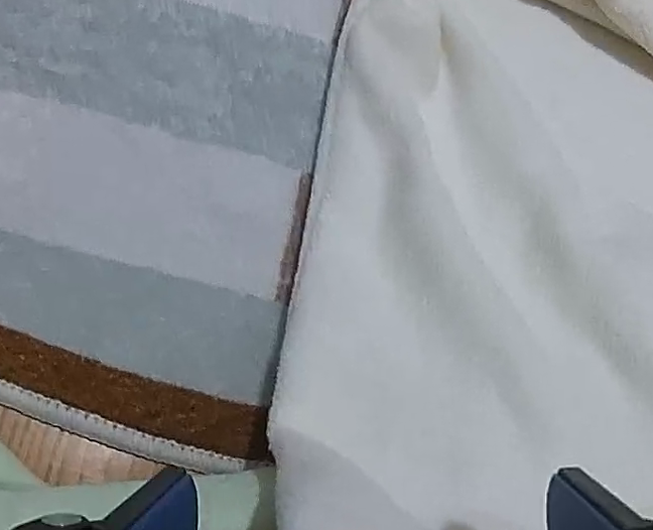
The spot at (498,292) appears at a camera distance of 27.9 centimeters.
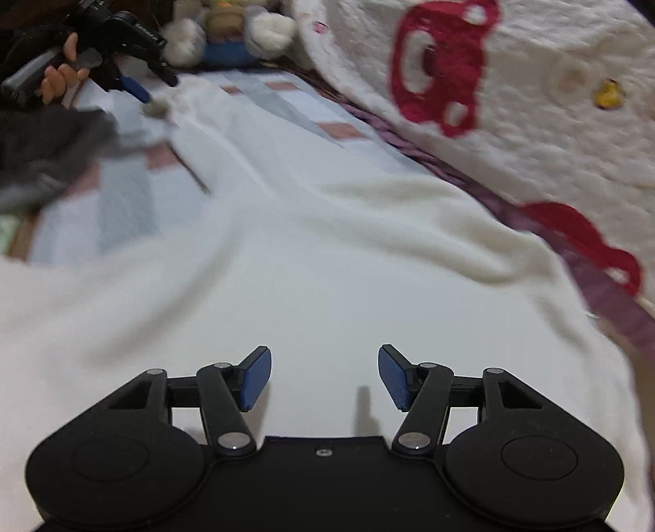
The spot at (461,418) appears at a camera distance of 16.4 centimeters.
